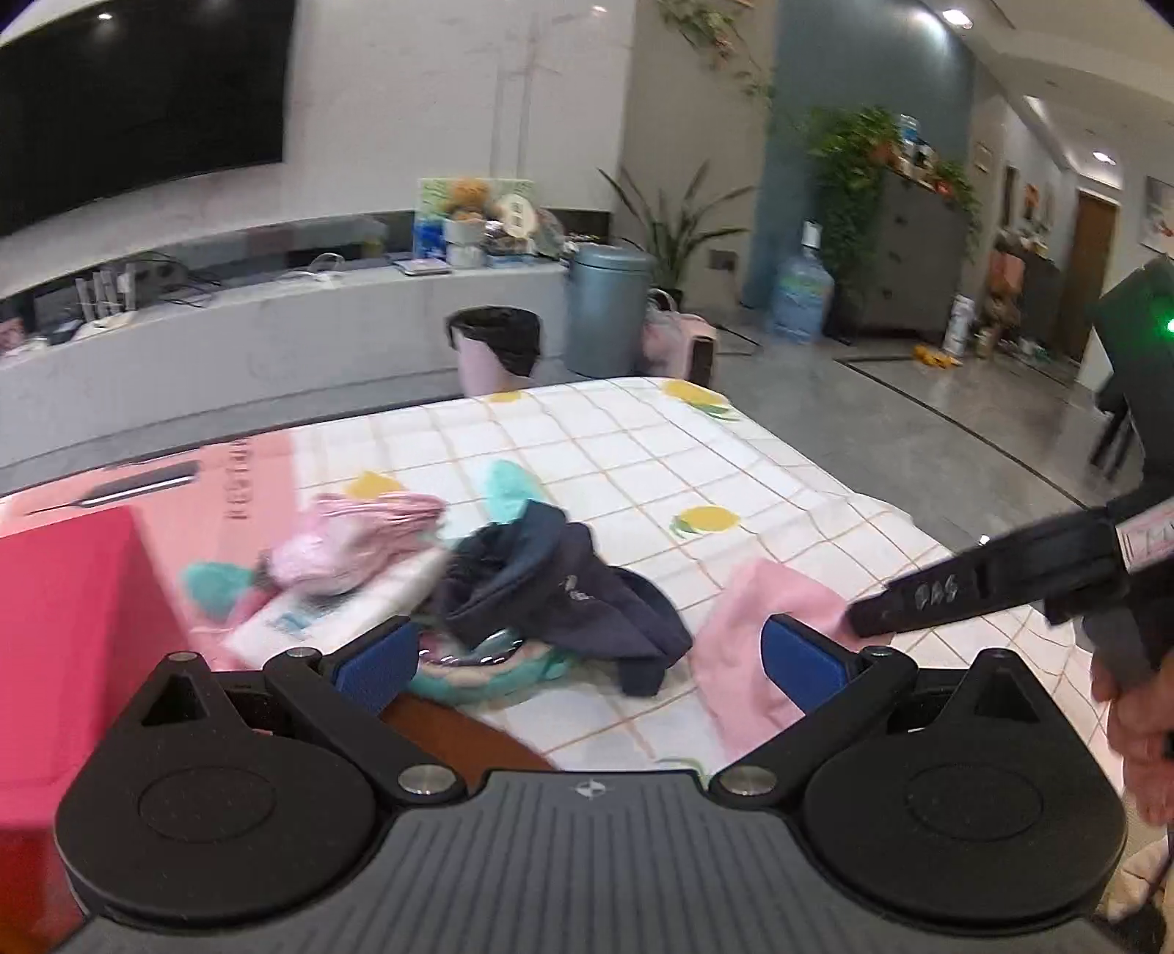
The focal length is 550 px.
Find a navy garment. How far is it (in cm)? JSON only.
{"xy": [532, 574], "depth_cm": 22.1}
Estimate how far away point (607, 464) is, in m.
0.422
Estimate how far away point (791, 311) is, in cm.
235.3
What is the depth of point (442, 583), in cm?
23.0
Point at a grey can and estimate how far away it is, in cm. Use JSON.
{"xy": [609, 276], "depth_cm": 154.5}
